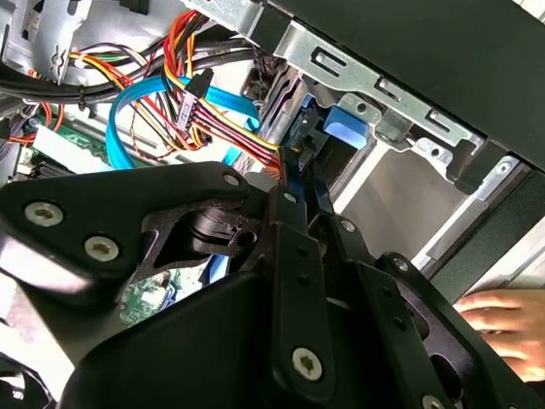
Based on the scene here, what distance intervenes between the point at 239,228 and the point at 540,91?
0.360 ft

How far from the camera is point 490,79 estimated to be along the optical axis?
12.5 centimetres

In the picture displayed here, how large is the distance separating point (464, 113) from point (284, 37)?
6.6cm

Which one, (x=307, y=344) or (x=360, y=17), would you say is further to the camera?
(x=360, y=17)

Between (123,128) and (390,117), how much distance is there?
8.80 inches

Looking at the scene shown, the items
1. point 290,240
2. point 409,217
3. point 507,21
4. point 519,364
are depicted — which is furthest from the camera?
point 519,364

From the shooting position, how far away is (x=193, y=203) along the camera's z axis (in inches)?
3.85

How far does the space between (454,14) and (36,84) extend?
22.3cm

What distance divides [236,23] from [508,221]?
0.126 metres

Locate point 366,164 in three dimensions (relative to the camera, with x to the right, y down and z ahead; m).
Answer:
(0.039, -0.017, 0.159)

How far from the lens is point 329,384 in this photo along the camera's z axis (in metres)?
0.063

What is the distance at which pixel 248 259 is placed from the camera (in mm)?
106

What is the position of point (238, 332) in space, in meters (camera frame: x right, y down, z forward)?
(-0.007, 0.025, 0.074)

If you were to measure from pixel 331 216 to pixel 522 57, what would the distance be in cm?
7.9

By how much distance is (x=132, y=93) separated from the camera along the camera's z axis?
152mm

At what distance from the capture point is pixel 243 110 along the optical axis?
0.634 feet

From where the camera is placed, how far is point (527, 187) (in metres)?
0.144

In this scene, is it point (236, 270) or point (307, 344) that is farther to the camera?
point (236, 270)

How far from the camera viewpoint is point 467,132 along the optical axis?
13.8cm

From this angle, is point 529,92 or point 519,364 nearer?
point 529,92

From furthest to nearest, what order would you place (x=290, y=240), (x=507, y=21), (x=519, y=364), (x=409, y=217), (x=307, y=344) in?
(x=519, y=364)
(x=409, y=217)
(x=507, y=21)
(x=290, y=240)
(x=307, y=344)

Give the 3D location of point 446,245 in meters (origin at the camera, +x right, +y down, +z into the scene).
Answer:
(0.073, 0.017, 0.162)

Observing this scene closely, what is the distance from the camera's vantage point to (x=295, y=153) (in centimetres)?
15.3
